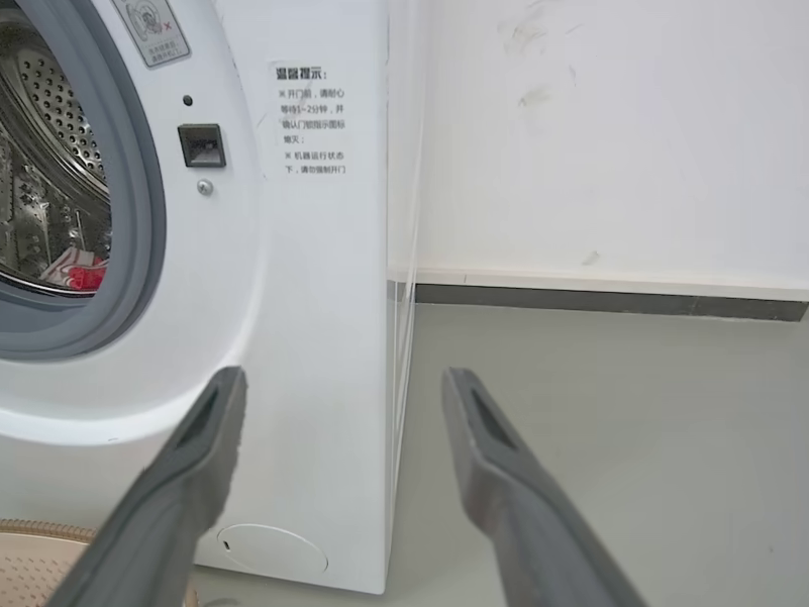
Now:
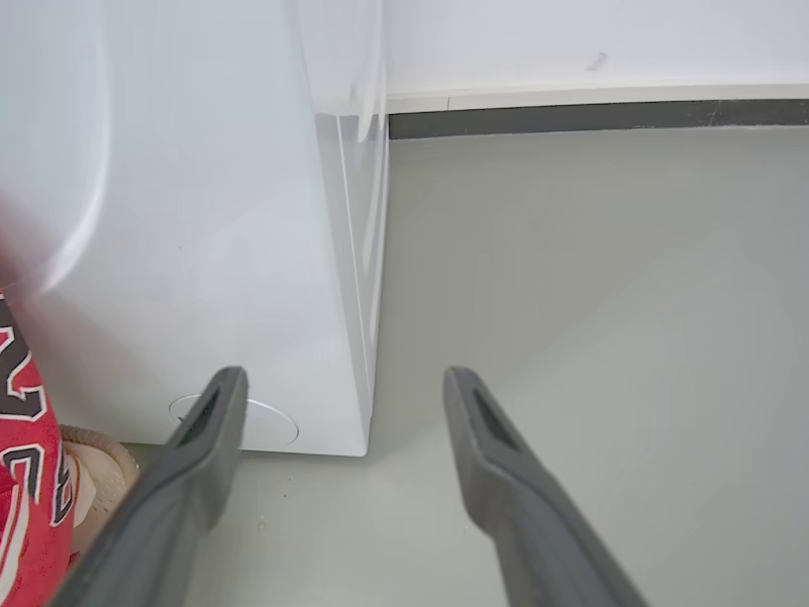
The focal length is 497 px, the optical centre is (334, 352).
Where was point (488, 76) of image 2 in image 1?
[500, 262]
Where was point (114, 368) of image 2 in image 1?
hidden
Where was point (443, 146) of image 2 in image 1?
[460, 314]
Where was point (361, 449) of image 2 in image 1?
[380, 586]
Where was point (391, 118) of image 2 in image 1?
[417, 287]
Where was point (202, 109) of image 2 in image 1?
[313, 336]
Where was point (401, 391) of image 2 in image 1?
[417, 533]
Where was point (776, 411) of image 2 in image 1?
[754, 580]
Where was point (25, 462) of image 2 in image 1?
hidden
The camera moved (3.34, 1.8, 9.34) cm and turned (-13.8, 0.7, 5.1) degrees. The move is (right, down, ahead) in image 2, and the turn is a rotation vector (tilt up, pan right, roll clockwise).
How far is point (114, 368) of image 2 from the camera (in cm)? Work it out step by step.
Match in image 1: hidden, so can't triangulate
Depth by eye ≈ 37.6 cm
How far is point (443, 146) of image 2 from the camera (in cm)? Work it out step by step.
Match in image 1: (460, 314)
Lens distortion: small
With the camera's turn undone = (460, 314) rotated by (13.8, -0.7, -5.1) degrees = (450, 178)
Parallax in y = 178 − 146 = 32 px
Pixels from centre = 178 − 352 = -174 px
Depth = (focal length × move down − pixels from centre × move ahead) ÷ parallax = (497 × 1.8 − (-174) × 9.34) ÷ 32 = (894.6 − (-1625.16)) ÷ 32 = 2519.76 ÷ 32 = 78.7 cm
